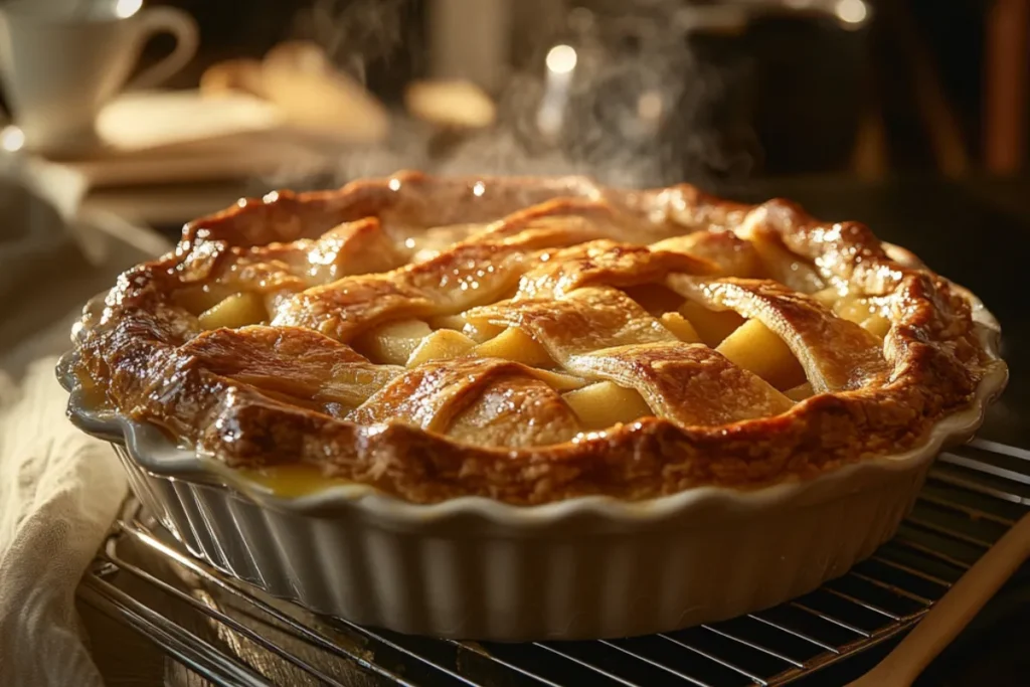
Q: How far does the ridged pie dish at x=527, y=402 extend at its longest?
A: 26.7 centimeters
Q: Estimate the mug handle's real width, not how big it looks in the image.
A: 3.3 centimeters
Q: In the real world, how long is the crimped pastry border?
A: 26.1 centimeters
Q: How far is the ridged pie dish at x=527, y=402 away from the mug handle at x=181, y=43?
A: 54.5 centimeters
